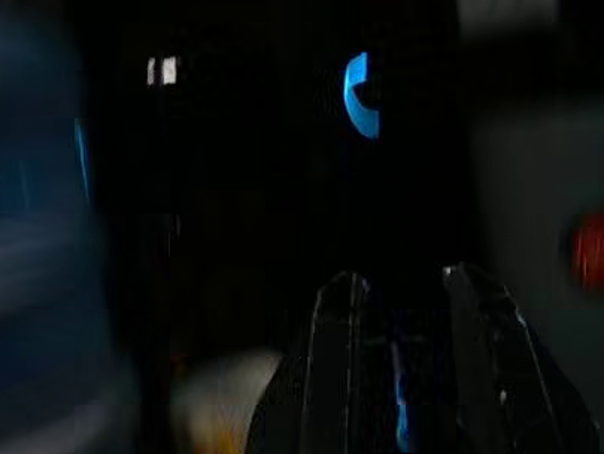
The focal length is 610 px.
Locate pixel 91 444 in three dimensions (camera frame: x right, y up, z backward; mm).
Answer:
(-103, -107, -323)

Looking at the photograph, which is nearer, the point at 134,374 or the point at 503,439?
the point at 503,439

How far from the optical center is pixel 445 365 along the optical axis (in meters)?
0.096

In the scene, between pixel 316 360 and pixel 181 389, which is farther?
pixel 181 389

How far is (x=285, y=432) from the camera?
0.239ft

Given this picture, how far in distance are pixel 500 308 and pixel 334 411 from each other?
0.031 metres

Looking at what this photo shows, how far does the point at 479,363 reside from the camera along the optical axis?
0.079 m

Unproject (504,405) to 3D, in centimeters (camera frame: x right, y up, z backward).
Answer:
(2.4, -2.1, -7.2)

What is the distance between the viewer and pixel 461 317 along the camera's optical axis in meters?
0.088

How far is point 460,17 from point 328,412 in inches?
18.31

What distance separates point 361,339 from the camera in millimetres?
83

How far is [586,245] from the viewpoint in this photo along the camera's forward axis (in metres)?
0.338

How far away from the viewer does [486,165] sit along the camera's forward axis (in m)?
0.373

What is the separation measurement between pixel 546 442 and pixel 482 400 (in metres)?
0.011

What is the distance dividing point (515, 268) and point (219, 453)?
0.217 metres

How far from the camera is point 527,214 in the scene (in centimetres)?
35.3

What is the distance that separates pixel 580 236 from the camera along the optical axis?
0.338m

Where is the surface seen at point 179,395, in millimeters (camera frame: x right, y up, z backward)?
(-81, -113, -433)

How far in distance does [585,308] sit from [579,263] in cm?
2.7
